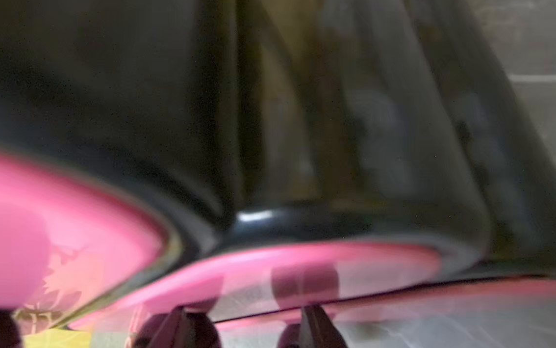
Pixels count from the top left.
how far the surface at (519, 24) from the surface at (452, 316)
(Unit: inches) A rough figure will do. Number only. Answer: 4
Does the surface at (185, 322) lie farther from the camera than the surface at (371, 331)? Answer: No.
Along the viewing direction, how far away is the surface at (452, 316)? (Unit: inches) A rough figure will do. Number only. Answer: 6
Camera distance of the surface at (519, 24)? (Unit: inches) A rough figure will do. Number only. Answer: 6
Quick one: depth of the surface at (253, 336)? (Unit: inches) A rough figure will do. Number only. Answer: 9
